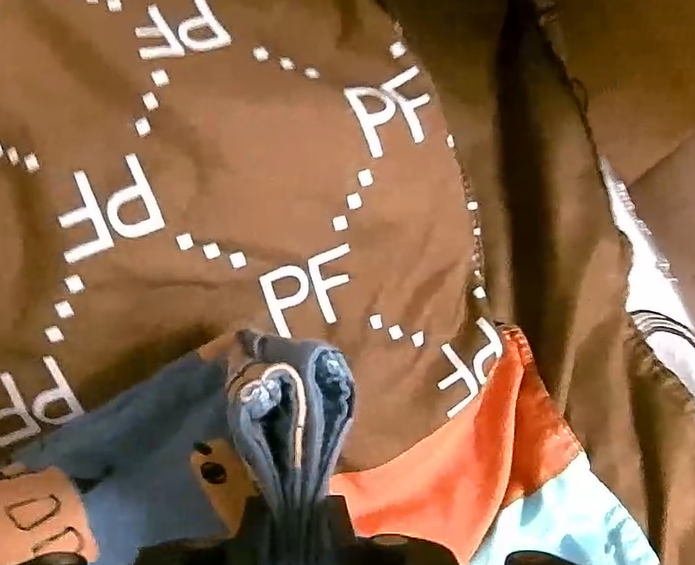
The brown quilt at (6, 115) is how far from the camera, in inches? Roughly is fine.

~8 in

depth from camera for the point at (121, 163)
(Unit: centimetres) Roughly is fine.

~21 cm

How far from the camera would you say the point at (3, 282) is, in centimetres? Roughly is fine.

~20 cm

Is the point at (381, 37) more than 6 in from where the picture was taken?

Yes

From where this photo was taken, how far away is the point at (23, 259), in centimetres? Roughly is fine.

~20 cm

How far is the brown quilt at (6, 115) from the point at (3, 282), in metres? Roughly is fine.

~0.06 m

